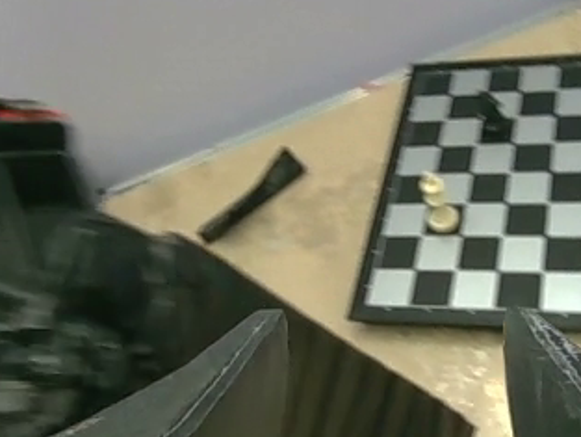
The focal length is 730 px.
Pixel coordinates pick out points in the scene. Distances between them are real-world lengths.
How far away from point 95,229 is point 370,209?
503mm

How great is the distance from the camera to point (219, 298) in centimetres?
21.8

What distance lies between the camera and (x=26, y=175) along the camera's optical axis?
23.9 centimetres

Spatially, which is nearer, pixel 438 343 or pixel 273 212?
pixel 438 343

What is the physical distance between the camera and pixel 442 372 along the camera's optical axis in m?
0.566

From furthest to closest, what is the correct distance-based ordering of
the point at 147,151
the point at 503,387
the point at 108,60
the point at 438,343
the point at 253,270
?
the point at 147,151
the point at 108,60
the point at 253,270
the point at 438,343
the point at 503,387

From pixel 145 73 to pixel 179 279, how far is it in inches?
25.28

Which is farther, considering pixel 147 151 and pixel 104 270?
pixel 147 151

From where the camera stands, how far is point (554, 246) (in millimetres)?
577

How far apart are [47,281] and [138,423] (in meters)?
0.120

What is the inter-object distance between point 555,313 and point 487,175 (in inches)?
6.19

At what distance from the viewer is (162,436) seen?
85 millimetres

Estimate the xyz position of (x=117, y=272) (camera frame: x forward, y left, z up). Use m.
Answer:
(0.198, 0.044, -0.014)

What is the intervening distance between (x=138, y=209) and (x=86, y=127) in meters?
0.114

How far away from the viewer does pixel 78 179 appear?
0.241 meters

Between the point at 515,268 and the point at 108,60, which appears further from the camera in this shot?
the point at 108,60

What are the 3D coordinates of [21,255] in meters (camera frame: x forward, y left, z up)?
(0.215, 0.074, -0.010)

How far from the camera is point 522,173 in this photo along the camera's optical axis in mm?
635

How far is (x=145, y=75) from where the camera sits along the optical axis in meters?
0.814

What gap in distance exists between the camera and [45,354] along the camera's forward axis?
18.5 centimetres

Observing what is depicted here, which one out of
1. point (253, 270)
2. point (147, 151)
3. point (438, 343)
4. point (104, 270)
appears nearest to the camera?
point (104, 270)

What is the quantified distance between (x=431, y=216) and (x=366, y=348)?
0.419 ft

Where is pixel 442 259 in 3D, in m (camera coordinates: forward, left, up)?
(0.609, -0.129, -0.035)
